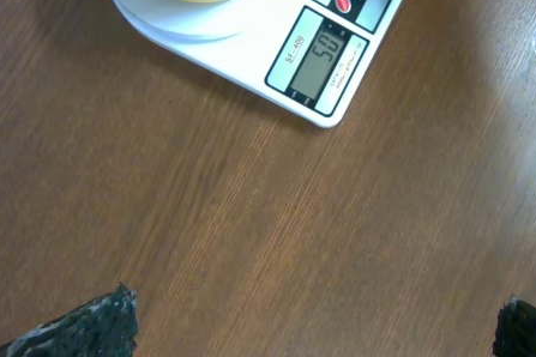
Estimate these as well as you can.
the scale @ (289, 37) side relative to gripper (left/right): left
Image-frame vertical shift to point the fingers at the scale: up
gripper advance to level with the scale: 232 mm
